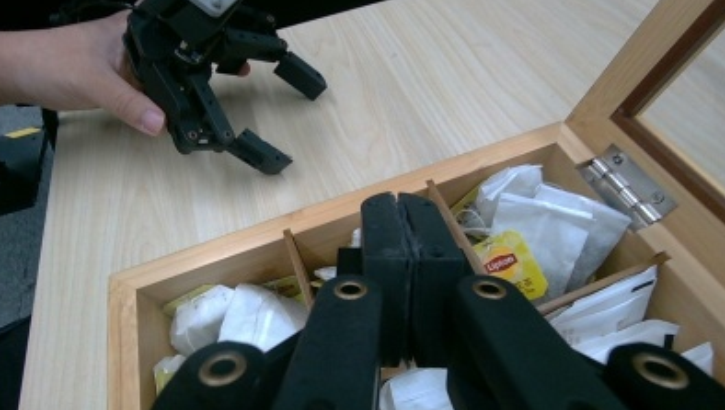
> How far from the camera would you say the box near (247, 254) is (meters)? Tell me briefly.
Depth: 0.178 metres.
> Could you work out the distance between the point at (348, 234) and the box near (247, 254) (meters)? Tell me briefly.
My estimate is 0.048 metres.
> Farther one, the point at (63, 346) or the point at (552, 201)? Tell me briefly.
The point at (63, 346) is farther.
> whats closer to the camera the point at (720, 45) or the point at (153, 337)
Tell me briefly.
the point at (153, 337)
> How far are the point at (80, 372) and the point at (85, 390) from each other (meters)? Tell me briefly.
Best guess: 0.012 metres.
> How far away does the point at (80, 372) sit from the point where this was shot (meters)? Tell me briefly.
It's 0.224 metres away.
